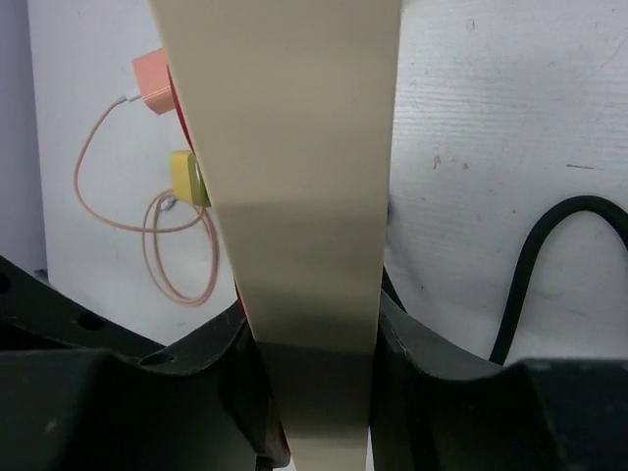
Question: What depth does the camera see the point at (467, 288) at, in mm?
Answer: Approximately 197 millimeters

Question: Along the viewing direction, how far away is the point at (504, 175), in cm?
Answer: Approximately 18 centimeters

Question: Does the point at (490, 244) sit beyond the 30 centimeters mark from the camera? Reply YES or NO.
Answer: NO

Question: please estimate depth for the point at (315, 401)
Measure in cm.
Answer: Approximately 11 centimeters

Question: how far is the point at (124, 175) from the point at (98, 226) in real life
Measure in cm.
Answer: Approximately 10 centimeters

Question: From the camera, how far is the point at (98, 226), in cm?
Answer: Approximately 48 centimeters

